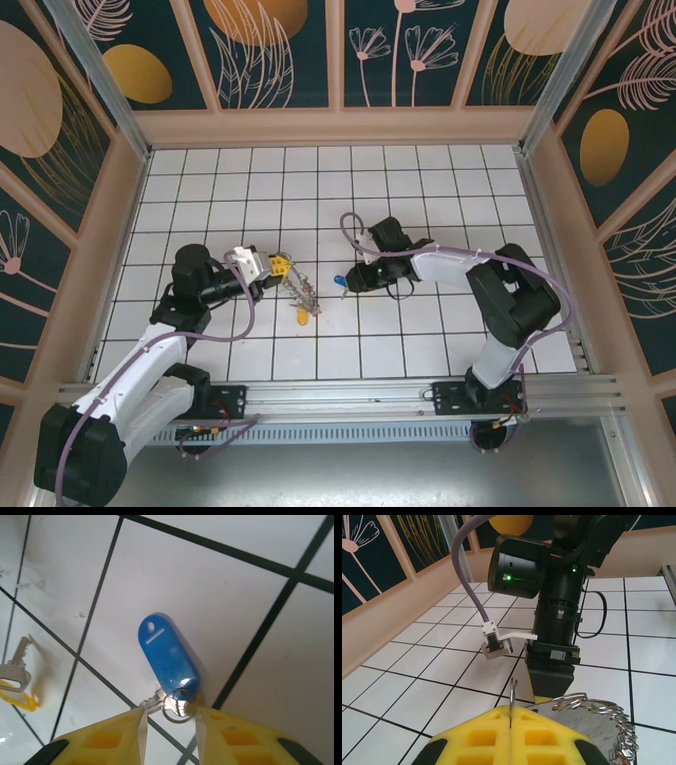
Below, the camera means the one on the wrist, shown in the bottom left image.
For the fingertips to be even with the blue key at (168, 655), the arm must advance 1.0 inches.
